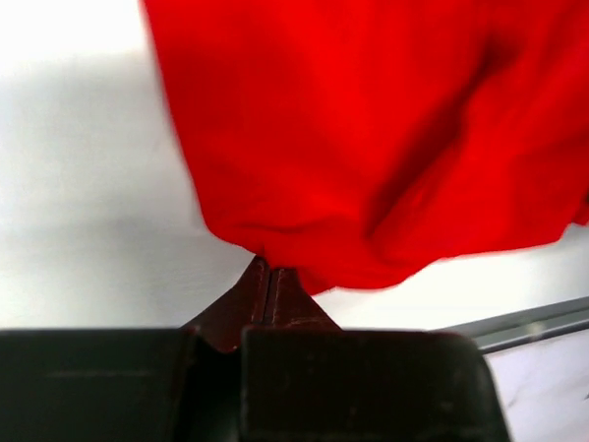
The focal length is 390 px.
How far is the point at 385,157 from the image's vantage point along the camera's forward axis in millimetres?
173

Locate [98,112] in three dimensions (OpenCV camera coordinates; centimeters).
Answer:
(-6.8, -3.8, 13.2)

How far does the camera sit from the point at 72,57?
0.122 m

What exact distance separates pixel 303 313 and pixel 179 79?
95 millimetres

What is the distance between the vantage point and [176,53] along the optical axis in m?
0.130

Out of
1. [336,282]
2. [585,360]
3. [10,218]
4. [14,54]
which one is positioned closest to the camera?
[14,54]

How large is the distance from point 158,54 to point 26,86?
43 millimetres

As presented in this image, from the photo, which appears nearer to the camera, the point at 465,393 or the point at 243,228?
the point at 465,393

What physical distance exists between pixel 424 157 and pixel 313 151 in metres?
0.056

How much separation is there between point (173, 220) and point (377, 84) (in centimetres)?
10.1

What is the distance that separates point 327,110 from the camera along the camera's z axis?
152 mm

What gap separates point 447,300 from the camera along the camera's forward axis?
0.246 meters

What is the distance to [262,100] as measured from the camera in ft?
0.476

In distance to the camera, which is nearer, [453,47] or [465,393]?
[465,393]

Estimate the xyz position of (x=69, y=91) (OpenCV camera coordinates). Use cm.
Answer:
(-7.5, -4.3, 12.6)

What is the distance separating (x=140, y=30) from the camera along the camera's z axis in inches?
4.91

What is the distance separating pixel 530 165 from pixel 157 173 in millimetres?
177

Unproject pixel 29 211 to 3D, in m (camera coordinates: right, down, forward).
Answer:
(-0.098, -0.004, 0.140)

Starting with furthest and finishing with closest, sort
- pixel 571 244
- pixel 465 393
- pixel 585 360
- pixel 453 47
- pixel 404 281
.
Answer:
1. pixel 585 360
2. pixel 571 244
3. pixel 404 281
4. pixel 453 47
5. pixel 465 393

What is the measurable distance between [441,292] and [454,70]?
13.4 cm

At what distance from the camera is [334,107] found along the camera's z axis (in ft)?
0.501

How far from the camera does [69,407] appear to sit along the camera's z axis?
30 mm

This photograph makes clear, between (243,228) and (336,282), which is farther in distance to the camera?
(336,282)
